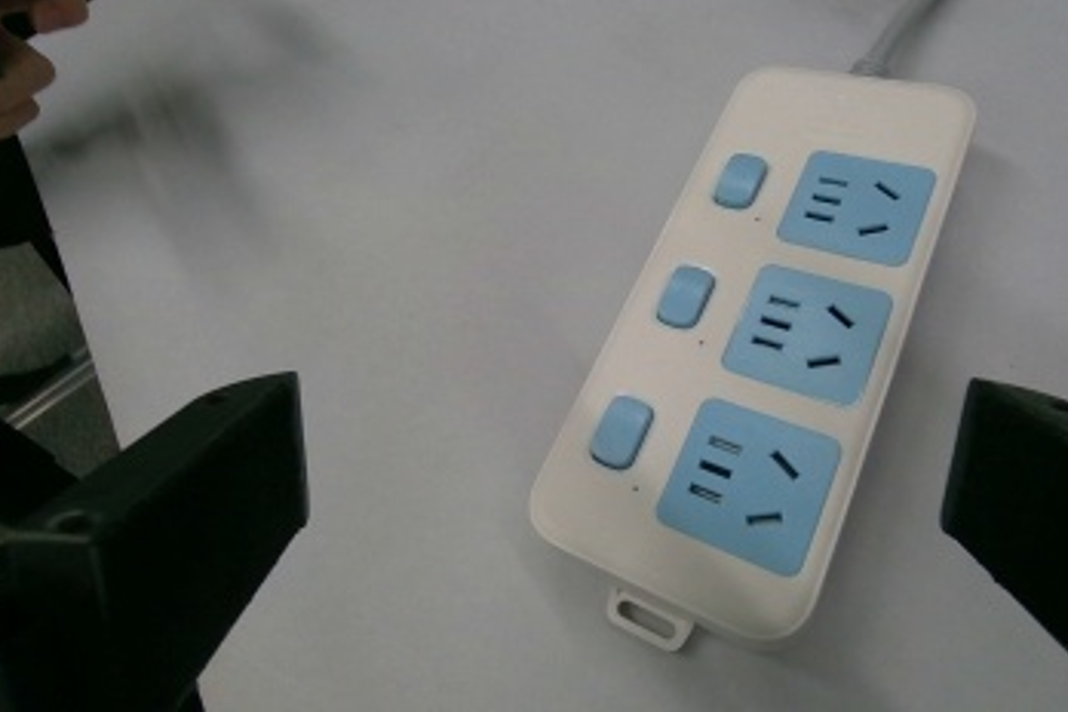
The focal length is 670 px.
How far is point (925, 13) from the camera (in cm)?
24.5
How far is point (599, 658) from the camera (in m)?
0.17
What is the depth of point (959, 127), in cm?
18.5
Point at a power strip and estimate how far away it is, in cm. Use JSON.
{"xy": [698, 477], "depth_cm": 15.8}
